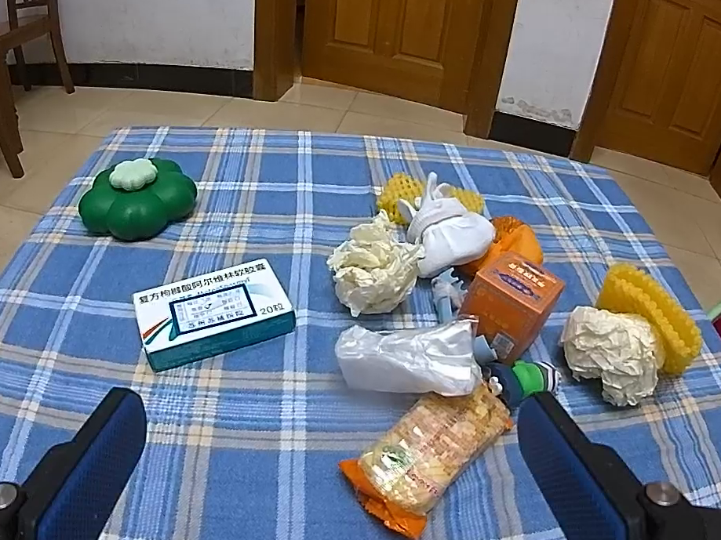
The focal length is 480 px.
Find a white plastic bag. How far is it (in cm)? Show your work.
Position in the image: (412, 357)
Endpoints: (339, 364), (472, 356)
Apparent size = √((472 − 339)² + (364 − 356)²) = 133 px
Physical size ≈ 6.6 cm
Depth = focal length × physical size ÷ apparent size = 480 × 6.6 ÷ 133 = 23.8 cm
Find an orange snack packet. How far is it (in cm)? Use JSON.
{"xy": [403, 474], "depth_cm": 19.9}
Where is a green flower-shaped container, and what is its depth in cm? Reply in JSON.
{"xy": [111, 212], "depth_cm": 33.1}
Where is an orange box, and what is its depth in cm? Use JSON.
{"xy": [512, 297], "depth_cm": 25.1}
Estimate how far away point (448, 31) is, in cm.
179.6
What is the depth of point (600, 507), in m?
0.066
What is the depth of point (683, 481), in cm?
20.6
